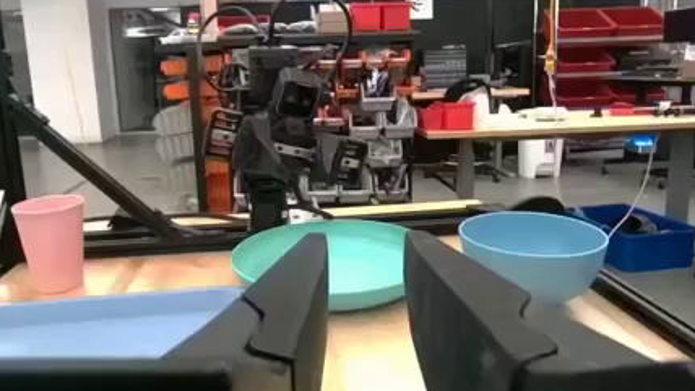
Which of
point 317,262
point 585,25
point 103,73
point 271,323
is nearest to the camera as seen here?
point 271,323

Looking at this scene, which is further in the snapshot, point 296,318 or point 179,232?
point 179,232

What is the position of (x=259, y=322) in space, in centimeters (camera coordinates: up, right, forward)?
(-1.6, -1.1, 6.7)

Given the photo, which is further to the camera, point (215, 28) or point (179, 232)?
point (215, 28)

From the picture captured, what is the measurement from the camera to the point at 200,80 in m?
2.594

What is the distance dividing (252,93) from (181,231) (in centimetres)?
24.5

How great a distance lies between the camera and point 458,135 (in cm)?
219.8

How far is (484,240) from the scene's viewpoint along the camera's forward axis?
61.9cm

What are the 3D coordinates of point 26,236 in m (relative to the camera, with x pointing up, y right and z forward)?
(-0.048, -0.379, 0.596)

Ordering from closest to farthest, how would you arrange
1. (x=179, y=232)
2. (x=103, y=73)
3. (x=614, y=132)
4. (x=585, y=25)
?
(x=179, y=232), (x=614, y=132), (x=585, y=25), (x=103, y=73)

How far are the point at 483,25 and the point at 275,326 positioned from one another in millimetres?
4448

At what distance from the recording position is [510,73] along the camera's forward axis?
3.853 metres

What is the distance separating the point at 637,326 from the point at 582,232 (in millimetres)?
109

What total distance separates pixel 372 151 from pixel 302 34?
624mm

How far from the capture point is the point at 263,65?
0.623 meters

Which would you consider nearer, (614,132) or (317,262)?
(317,262)

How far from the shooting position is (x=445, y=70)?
3.826m

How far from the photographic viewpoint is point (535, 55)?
12.461 feet

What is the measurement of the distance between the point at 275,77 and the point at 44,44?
5.183 metres

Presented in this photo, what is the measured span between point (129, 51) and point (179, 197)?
2828mm

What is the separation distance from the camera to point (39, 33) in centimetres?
474.2

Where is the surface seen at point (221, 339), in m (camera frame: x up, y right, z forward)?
(-0.017, -0.015, 0.063)

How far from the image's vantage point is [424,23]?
4.128 metres
